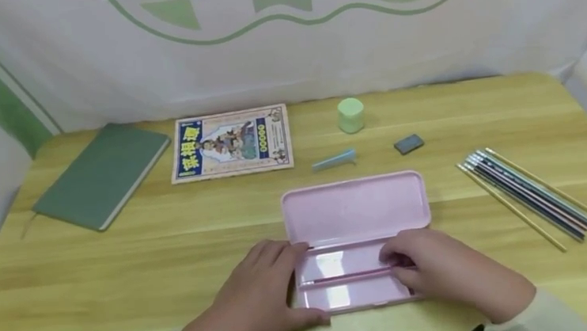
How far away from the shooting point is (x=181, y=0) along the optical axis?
0.500 m

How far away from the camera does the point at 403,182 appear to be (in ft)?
1.740

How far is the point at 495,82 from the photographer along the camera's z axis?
2.311 ft

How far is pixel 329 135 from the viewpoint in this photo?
2.211ft

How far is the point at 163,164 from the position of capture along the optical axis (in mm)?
678

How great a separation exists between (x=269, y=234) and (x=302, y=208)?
7.2 centimetres

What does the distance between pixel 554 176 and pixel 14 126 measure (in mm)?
898

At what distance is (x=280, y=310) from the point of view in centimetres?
44.6

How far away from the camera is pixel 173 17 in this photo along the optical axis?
0.521 m

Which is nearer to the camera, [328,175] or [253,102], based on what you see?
[328,175]

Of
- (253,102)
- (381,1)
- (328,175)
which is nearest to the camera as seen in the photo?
(381,1)

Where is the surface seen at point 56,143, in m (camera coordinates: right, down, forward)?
(-0.454, -0.048, 0.739)

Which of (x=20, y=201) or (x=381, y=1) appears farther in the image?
(x=20, y=201)

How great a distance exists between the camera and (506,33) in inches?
24.12

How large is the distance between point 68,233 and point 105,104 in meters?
0.240

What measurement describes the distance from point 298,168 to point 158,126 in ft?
0.976

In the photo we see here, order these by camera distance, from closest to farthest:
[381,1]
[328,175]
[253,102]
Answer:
[381,1]
[328,175]
[253,102]

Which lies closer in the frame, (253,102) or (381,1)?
(381,1)

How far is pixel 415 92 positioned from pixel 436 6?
0.196 m

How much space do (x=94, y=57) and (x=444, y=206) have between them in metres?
0.578

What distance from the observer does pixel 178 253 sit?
56.4 centimetres

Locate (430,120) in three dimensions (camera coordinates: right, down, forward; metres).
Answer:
(0.245, -0.089, 0.662)

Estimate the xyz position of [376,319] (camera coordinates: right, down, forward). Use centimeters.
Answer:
(10.4, 21.2, 49.4)
